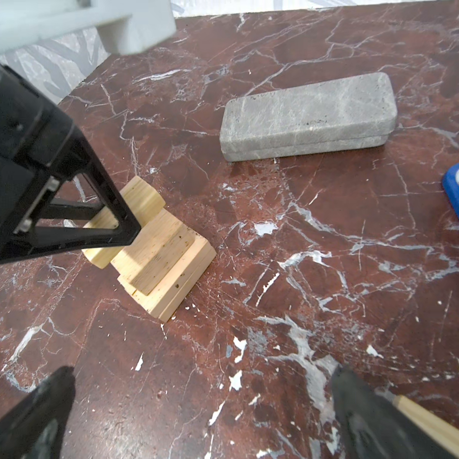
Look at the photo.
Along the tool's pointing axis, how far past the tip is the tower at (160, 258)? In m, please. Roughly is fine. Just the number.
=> 0.11
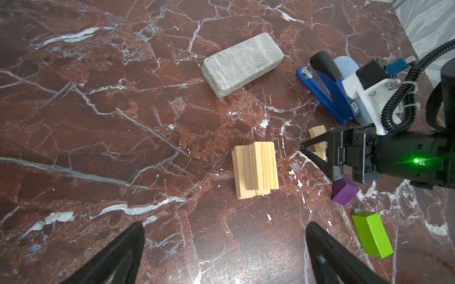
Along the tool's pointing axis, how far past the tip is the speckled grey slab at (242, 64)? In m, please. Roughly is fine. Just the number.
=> 0.26
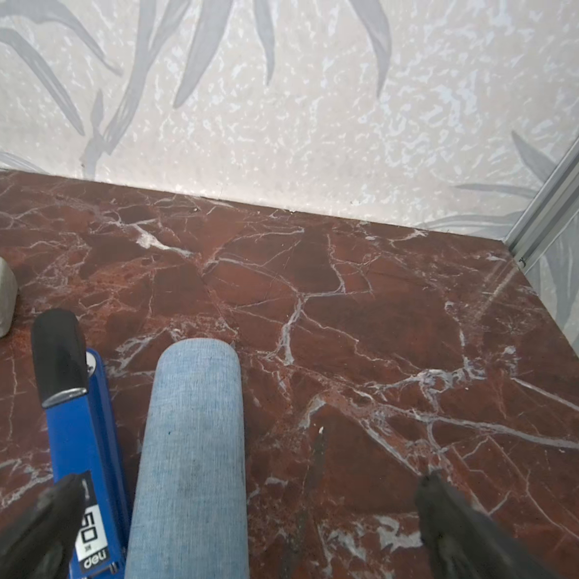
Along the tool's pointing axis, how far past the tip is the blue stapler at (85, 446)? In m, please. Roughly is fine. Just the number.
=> 0.07
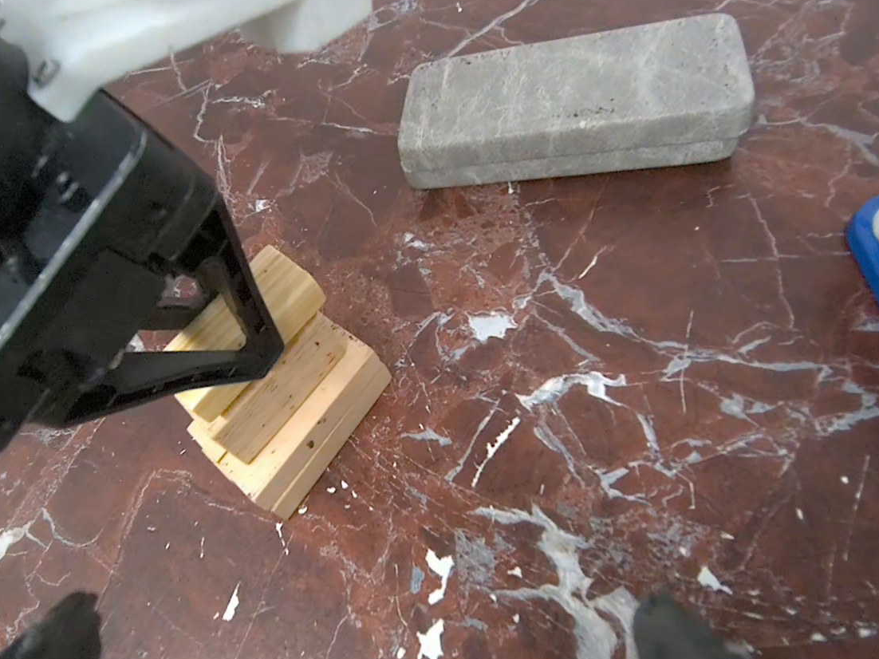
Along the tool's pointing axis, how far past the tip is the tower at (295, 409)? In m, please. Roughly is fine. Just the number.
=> 0.12
